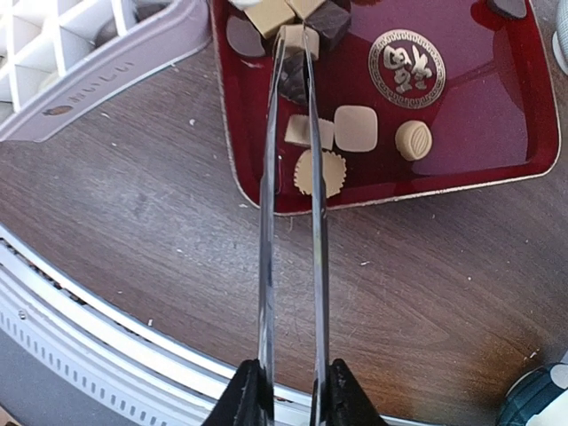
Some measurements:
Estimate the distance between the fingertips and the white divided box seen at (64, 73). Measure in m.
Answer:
About 0.190 metres straight-line.
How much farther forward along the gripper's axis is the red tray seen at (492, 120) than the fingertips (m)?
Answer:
Around 0.126 metres to go.
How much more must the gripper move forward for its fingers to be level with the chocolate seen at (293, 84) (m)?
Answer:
0.099 metres along the approach axis.
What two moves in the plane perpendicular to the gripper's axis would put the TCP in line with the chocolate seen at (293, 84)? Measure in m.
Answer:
Shift 0.001 metres to the right and 0.088 metres up.
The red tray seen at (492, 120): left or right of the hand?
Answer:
Pretty sure it's right.
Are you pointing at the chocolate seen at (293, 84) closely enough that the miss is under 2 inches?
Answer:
no
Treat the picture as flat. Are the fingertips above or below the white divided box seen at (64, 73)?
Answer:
In the picture, the fingertips are below the white divided box seen at (64, 73).
